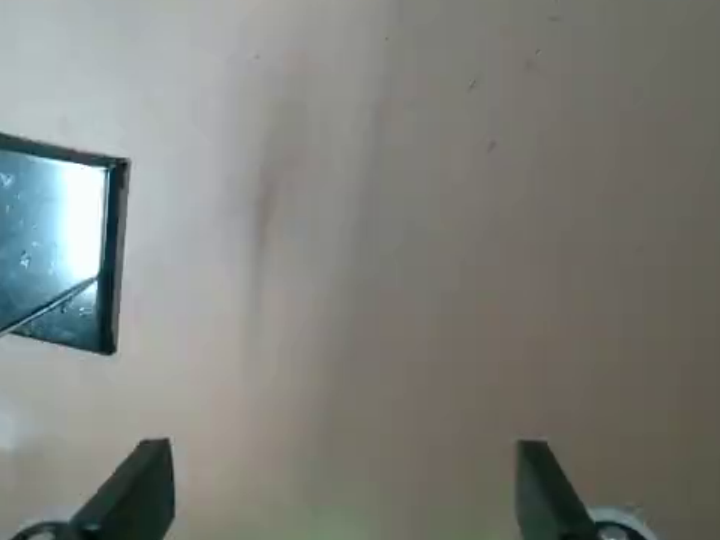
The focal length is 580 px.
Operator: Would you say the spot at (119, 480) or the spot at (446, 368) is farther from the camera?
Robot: the spot at (446, 368)
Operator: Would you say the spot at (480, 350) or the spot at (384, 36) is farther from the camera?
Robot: the spot at (480, 350)
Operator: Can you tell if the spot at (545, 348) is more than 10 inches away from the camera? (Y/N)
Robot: Y.
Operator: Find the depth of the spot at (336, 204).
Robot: It's roughly 21.5 inches from the lens.
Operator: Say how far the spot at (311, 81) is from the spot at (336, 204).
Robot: It's about 4.5 inches.
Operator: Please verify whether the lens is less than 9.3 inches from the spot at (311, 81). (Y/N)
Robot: N.
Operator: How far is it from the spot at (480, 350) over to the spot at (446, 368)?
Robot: roughly 1.6 inches
